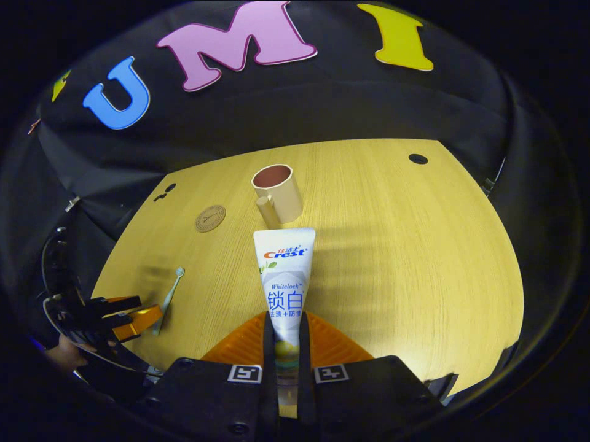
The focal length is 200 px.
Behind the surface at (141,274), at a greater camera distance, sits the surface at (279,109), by 8.8 cm.
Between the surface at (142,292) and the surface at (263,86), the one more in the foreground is the surface at (142,292).
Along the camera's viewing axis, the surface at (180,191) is 63.1 cm out.
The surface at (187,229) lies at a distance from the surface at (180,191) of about 26.3 cm.
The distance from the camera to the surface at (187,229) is 46.1 cm.
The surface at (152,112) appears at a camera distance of 41.2 cm.
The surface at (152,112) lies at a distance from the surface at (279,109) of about 41.2 cm.
